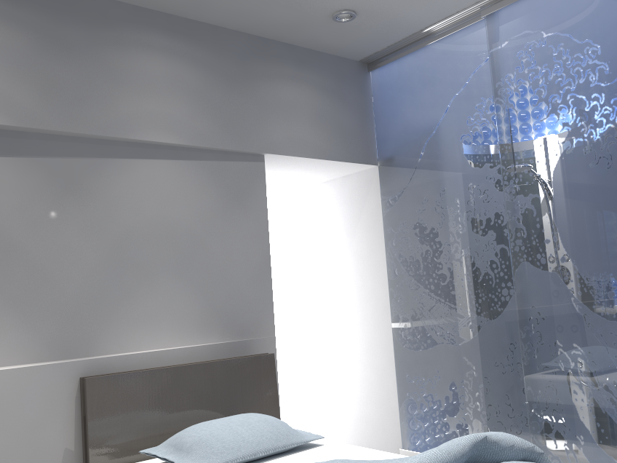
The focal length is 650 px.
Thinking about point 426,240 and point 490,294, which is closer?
point 490,294

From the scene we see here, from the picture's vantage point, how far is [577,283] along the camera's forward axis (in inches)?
130

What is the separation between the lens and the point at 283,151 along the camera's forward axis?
13.2ft

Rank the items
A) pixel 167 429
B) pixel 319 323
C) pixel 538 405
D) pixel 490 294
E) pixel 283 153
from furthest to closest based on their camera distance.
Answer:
pixel 319 323 > pixel 283 153 > pixel 490 294 > pixel 538 405 > pixel 167 429

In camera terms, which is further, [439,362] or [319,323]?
[319,323]

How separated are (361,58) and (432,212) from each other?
1.24m

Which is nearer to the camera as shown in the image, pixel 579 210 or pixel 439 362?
pixel 579 210

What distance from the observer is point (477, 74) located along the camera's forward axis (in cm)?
383

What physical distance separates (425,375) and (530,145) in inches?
63.0

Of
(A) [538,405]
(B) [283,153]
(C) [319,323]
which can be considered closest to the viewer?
(A) [538,405]

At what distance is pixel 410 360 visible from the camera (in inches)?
167

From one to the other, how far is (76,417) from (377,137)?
265cm

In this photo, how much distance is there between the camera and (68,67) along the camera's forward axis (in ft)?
10.6

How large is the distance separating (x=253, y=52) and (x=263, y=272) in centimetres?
136

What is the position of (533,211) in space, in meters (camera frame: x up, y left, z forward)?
(0.11, -1.23, 3.50)

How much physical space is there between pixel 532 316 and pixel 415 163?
4.18 feet

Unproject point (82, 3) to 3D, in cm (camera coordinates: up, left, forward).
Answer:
(117, 116, 331)

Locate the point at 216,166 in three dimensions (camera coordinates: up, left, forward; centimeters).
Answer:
(38, 53, 374)

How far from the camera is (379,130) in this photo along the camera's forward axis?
450 centimetres

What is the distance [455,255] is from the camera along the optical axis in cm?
395

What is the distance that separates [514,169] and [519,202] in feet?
0.63

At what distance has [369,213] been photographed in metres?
4.61

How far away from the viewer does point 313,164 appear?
4.36 meters
